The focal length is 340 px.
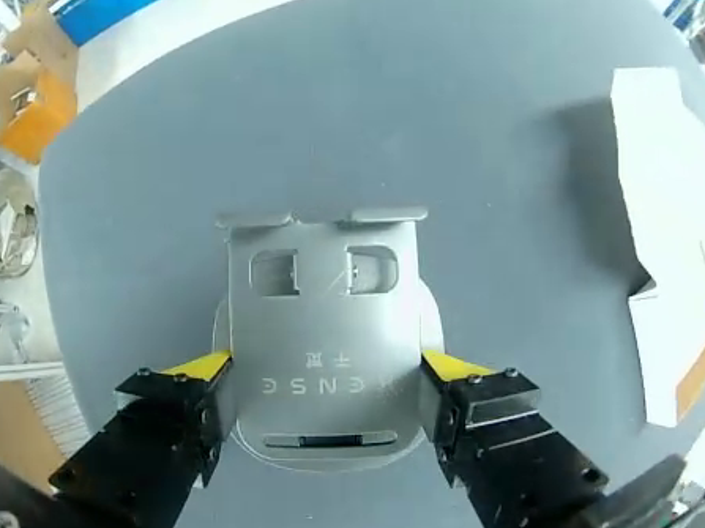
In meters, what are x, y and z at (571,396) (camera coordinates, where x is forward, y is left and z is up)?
(0.215, -0.182, -0.113)

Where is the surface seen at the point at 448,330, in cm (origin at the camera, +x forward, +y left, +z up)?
(22.3, -6.7, -4.7)

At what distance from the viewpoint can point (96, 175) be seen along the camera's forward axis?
0.765 ft

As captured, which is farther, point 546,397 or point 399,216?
point 546,397

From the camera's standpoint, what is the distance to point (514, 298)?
0.23m

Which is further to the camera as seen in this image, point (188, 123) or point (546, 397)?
point (188, 123)

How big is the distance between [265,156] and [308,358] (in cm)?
18.3

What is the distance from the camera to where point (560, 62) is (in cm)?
26.5

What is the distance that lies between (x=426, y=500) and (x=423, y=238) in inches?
7.92

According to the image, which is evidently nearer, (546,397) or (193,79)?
(546,397)

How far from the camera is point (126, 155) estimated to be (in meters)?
0.24

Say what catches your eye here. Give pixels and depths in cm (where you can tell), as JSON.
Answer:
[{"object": "metal stand", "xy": [320, 320], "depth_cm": 10.5}, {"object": "box", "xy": [675, 226]}]

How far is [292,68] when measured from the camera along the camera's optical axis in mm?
252

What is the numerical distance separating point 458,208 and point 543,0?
362 mm

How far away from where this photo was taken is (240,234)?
10.8 cm

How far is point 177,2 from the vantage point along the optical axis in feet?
3.79

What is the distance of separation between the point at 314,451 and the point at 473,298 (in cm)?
16.4

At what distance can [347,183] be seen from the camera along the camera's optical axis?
0.777 feet
